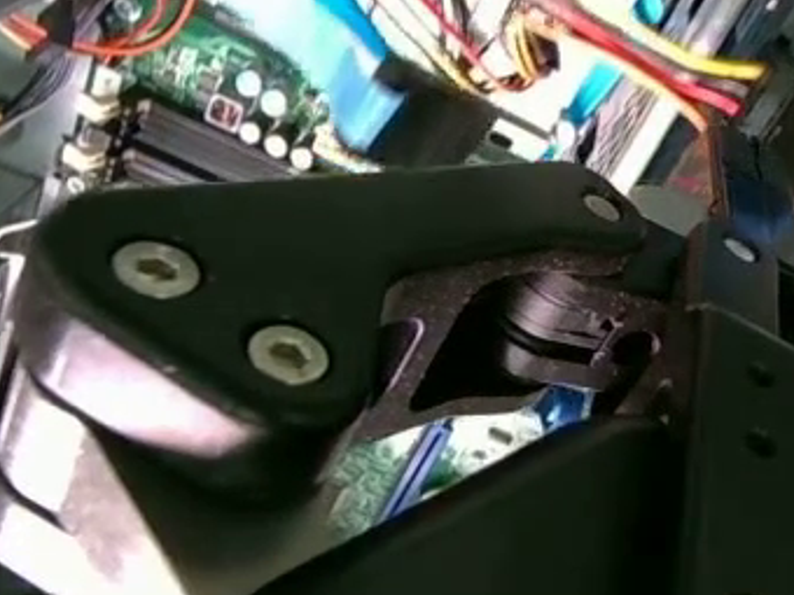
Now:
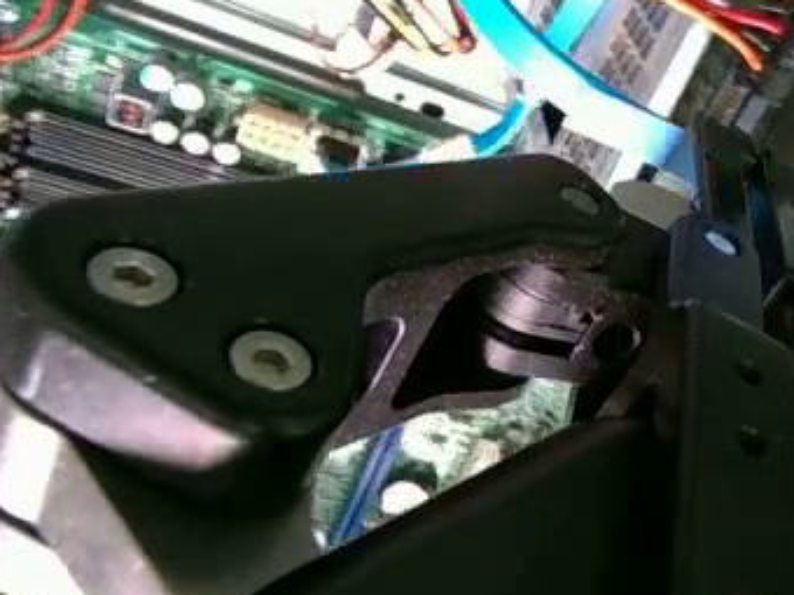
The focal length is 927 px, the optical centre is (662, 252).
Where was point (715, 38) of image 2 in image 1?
[679, 112]
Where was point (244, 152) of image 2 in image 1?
[316, 159]
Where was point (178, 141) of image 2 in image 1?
[261, 142]
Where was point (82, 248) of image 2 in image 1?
on the gripper
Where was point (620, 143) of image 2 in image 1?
hidden
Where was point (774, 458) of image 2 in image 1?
on the gripper
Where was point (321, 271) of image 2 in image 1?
on the gripper
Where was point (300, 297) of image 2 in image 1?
on the gripper
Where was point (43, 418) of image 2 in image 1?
on the gripper
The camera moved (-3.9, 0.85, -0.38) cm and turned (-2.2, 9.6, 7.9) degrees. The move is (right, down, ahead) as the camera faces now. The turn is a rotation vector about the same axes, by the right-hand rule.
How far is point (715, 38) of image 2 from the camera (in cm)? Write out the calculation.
Match in image 1: (679, 112)
Lens distortion: small
Corrected for the turn = (679, 112) rotated by (2.2, -9.6, -7.9) degrees = (500, 83)
Shift in x = 500 - 715 = -215 px
Pixels from centre = 500 - 662 = -162 px
Depth = (focal length · move right - pixels from centre · move ahead) / shift = (927 · (-3.9) - (-162) · (-0.38)) / (-215) = (-3615.3 - 61.56) / (-215) = -3676.86 / (-215) = 17.1 cm
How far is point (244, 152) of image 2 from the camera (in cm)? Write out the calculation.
Match in image 1: (316, 159)
Lens distortion: small
Corrected for the turn = (316, 159) rotated by (2.2, -9.6, -7.9) degrees = (111, 178)
Shift in x = 111 - 244 = -133 px
Pixels from centre = 111 - 662 = -551 px
Depth = (focal length · move right - pixels from centre · move ahead) / shift = (927 · (-3.9) - (-551) · (-0.38)) / (-133) = (-3615.3 - 209.38) / (-133) = -3824.68 / (-133) = 28.8 cm
